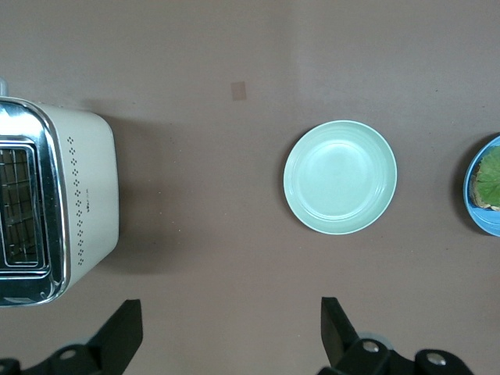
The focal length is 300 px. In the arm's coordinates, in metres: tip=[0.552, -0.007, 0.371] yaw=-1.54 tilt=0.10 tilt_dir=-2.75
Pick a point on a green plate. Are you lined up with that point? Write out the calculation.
Green plate: at (339, 178)
Spot straight below the gripper: (239, 188)
Error right in the image ≈ 0.178 m
Error up in the image ≈ 0.014 m
Image right, in the arm's axes = (cos(yaw), sin(yaw)) = (cos(-1.54), sin(-1.54)) = (0.031, -1.000)
Image up, in the arm's axes = (-sin(yaw), cos(yaw)) = (1.000, 0.031)
Move = error right × image right + error up × image up = 0.178 × (0.031, -1.000) + 0.014 × (1.000, 0.031) = (0.020, -0.178) m
Goal = tip + move = (0.552, -0.007) + (0.020, -0.178) = (0.572, -0.185) m
Length of the move = √(0.020² + (-0.178)²) = 0.179 m
Lined up (within 0.02 m)? 0.179 ≥ 0.02, so no
